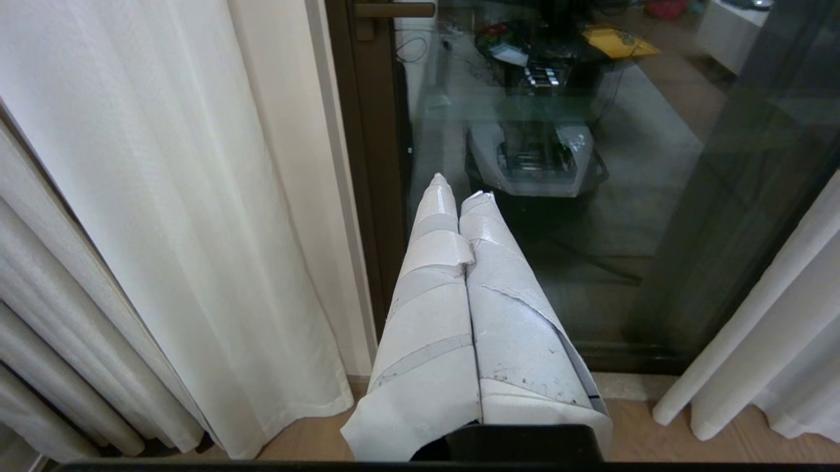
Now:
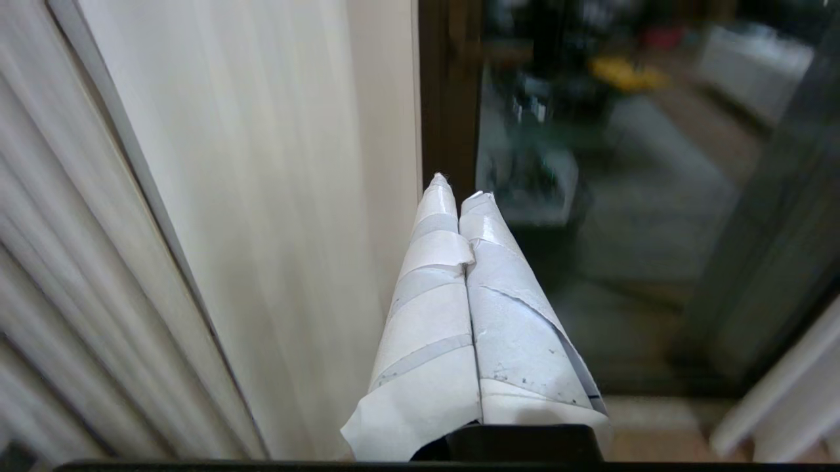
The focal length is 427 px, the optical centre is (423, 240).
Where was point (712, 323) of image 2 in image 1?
[659, 298]
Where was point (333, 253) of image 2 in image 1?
[242, 213]
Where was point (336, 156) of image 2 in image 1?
[228, 111]
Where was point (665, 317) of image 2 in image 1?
[610, 291]
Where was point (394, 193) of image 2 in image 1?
[308, 154]
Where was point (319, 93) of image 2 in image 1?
[199, 44]
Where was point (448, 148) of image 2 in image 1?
[369, 109]
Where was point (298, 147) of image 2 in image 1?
[186, 101]
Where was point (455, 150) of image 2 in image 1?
[377, 109]
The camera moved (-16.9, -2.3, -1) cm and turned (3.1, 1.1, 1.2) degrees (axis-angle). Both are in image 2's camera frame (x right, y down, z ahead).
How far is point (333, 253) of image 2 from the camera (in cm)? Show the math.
Match in image 1: (242, 213)
Lens distortion: small
Without the rotation = (242, 213) rotated by (-3.1, -1.1, -1.2) degrees = (232, 240)
Parallax in x = 232 - 333 = -101 px
Pixels from centre = 232 - 423 = -191 px
Depth = (focal length * move right - pixels from centre * move ahead) / parallax = (427 * (-16.9) - (-191) * (-1)) / (-101) = (-7216.3 - 191) / (-101) = -7407.3 / (-101) = 73.3 cm
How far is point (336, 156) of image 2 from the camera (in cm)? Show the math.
Match in image 1: (228, 111)
Lens distortion: small
Without the rotation = (228, 111) rotated by (-3.1, -1.1, -1.2) degrees = (219, 139)
Parallax in x = 219 - 336 = -117 px
Pixels from centre = 219 - 423 = -204 px
Depth = (focal length * move right - pixels from centre * move ahead) / parallax = (427 * (-16.9) - (-204) * (-1)) / (-117) = (-7216.3 - 204) / (-117) = -7420.3 / (-117) = 63.4 cm
